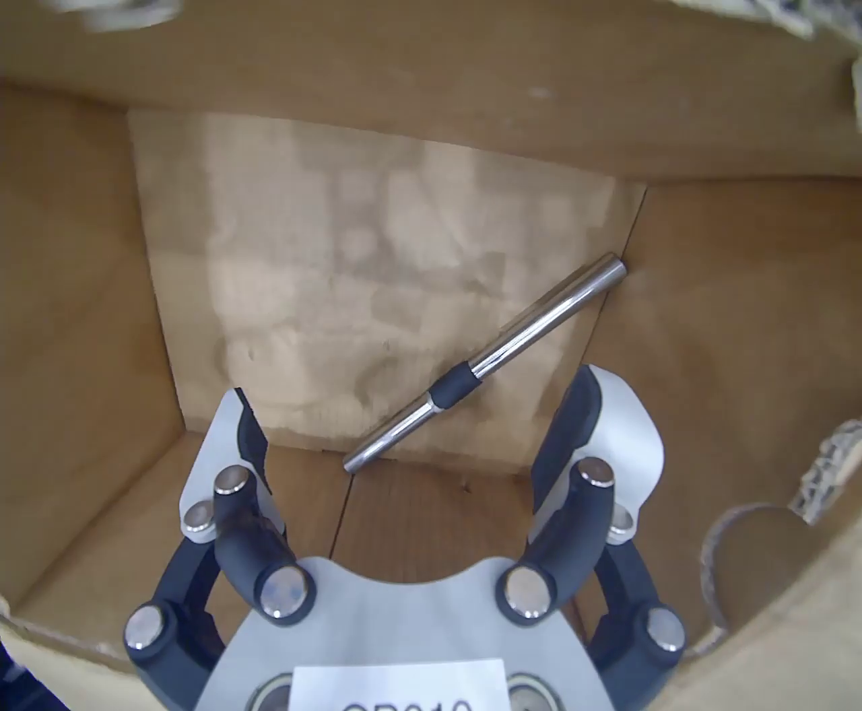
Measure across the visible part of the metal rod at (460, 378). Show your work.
Actual size ≈ 22.7 cm
Opposite edges: (344, 466), (620, 259)
Size in the image = sqrt((620 - 344)^2 + (466 - 259)^2) = 345 px
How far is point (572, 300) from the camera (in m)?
0.188
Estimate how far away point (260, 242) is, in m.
0.193
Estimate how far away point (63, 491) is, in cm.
16.2
